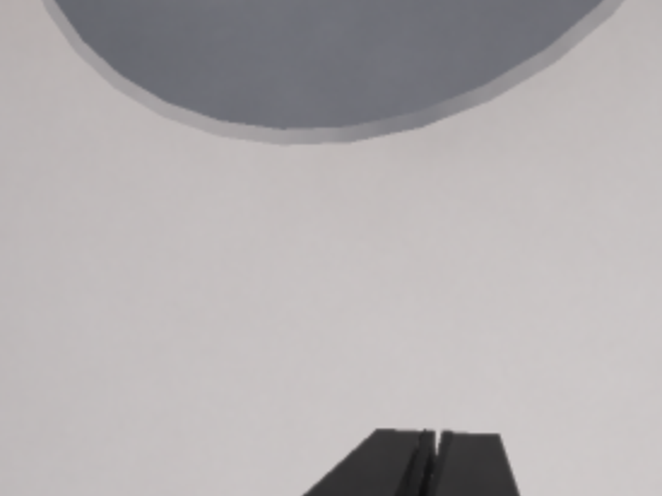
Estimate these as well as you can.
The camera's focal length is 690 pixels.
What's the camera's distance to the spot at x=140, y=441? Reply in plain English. Relative to the camera, the spot at x=140, y=441 sits at a depth of 206 millimeters.
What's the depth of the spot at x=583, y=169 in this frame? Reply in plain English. Looking through the camera, the spot at x=583, y=169 is about 156 millimeters away.
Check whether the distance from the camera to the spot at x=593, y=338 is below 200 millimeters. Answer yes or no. Yes
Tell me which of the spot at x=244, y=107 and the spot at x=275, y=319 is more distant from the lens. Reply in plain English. Between the spot at x=244, y=107 and the spot at x=275, y=319, the object deeper in the scene is the spot at x=275, y=319.
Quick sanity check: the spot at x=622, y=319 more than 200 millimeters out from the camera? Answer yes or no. No
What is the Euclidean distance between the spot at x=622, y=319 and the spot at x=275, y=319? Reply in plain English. The actual distance between the spot at x=622, y=319 and the spot at x=275, y=319 is close to 90 millimeters.
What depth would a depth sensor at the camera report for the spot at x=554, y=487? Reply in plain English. Judging by eye, the spot at x=554, y=487 is 172 millimeters from the camera.
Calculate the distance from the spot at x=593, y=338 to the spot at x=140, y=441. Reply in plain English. Taking depth into account, the spot at x=593, y=338 and the spot at x=140, y=441 are 138 millimeters apart.
